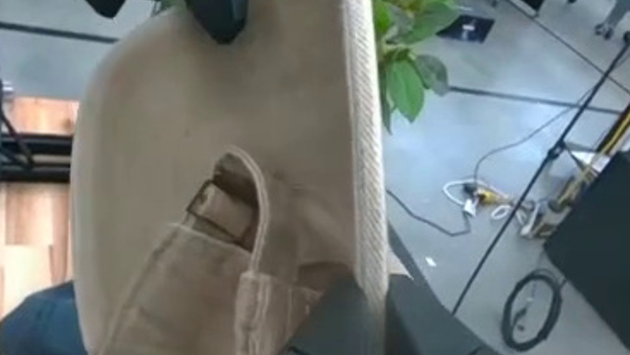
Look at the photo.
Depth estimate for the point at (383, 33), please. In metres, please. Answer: ~0.376 metres
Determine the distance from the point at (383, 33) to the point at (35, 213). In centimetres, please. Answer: ~46.2 centimetres
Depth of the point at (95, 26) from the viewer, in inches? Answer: ~110.7 inches
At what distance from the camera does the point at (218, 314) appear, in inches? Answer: ~5.7 inches
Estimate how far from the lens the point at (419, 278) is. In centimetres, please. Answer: ~213.4 centimetres
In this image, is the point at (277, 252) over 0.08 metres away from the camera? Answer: Yes
